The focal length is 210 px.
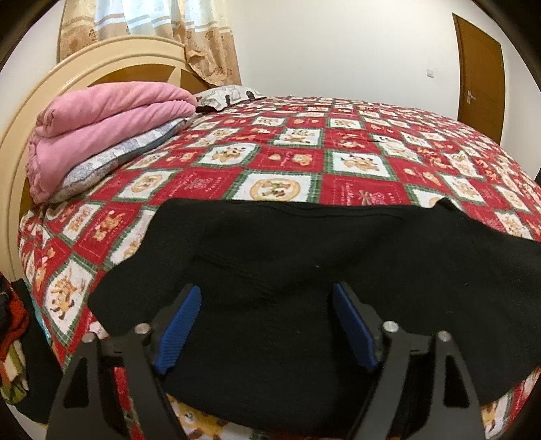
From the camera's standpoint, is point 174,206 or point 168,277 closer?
point 168,277

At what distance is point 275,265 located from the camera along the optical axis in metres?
0.119

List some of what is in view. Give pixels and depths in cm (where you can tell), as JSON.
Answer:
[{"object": "door", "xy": [480, 68]}, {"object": "black pants", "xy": [304, 271], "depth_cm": 11.4}, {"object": "pink blanket", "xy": [101, 115]}, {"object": "headboard", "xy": [30, 115]}, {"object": "red patchwork bedspread", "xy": [355, 149], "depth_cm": 29.4}]

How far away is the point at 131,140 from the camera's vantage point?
0.404 m

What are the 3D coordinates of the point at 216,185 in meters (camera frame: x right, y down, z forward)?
(-0.056, -0.053, 0.232)

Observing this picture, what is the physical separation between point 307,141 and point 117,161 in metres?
0.409

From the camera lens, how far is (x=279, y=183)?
0.220 meters

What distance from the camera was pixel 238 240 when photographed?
13.2 centimetres

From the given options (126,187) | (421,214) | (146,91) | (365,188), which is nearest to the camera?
(421,214)

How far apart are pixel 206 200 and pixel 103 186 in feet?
1.018

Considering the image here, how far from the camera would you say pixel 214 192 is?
221 millimetres

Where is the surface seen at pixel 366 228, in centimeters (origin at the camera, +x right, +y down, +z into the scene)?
(6.9, -0.1, 12.8)

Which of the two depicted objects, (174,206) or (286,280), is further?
(174,206)

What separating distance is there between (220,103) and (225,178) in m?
0.774

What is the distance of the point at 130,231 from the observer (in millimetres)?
189

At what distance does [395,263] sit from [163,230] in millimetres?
163

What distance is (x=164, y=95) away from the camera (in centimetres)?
46.9

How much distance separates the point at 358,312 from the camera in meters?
0.078
